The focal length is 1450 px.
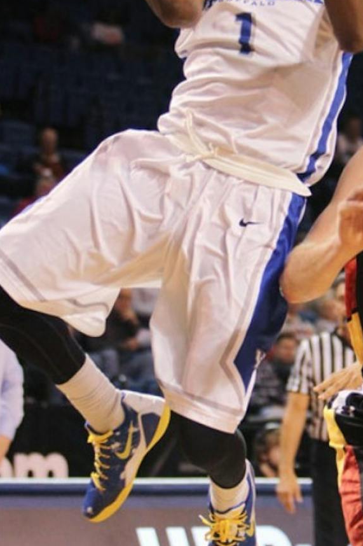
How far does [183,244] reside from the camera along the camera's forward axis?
4416 millimetres

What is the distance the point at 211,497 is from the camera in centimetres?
482

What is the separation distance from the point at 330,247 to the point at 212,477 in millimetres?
1212

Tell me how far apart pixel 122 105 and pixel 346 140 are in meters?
2.78

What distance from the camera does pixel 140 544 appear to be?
8.74 metres

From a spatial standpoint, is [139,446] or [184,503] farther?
[184,503]

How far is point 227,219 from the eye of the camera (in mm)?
4427

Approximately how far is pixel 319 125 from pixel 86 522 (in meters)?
4.60

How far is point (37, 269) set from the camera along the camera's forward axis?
4.32m

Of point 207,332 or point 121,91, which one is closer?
point 207,332

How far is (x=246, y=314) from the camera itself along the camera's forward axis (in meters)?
4.39

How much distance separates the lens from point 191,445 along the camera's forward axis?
174 inches

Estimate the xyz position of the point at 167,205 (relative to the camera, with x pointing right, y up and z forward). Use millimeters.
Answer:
(-43, 206, 4453)

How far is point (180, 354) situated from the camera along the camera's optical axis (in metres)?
4.47

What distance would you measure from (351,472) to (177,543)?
5.03 m

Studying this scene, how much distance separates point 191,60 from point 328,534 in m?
4.16

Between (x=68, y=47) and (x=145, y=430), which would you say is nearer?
(x=145, y=430)

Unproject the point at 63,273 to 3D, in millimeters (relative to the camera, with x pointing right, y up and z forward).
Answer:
(-352, -3, 4364)

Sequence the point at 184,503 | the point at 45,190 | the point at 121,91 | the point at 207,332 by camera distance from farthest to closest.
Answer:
the point at 121,91 → the point at 45,190 → the point at 184,503 → the point at 207,332

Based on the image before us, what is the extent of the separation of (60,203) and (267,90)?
0.73 m

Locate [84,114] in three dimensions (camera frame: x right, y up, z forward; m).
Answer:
(-1.08, 1.76, 16.11)

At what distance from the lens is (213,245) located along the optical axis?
4413mm

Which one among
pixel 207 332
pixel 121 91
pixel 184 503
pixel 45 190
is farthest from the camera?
pixel 121 91
